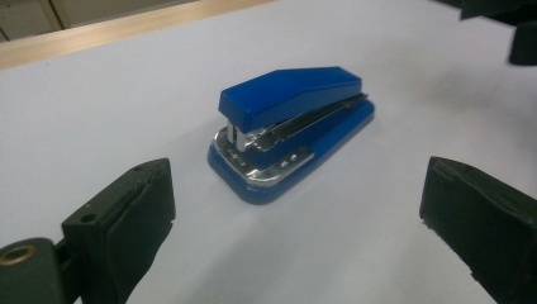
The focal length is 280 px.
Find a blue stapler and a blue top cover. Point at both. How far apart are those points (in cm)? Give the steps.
Blue stapler: at (295, 110), depth ≈ 15.5 cm
Blue top cover: at (280, 95), depth ≈ 14.2 cm
Gap in the image plane ≈ 1.1 cm
Depth gap = 15.5 - 14.2 = 1.3 cm
Straight-line distance = √(gap in the image plane² + depth gap²) = √(1.1² + 1.3²) = 1.7 cm
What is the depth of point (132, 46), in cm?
26.9
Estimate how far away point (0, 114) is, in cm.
19.4
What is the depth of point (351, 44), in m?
0.31
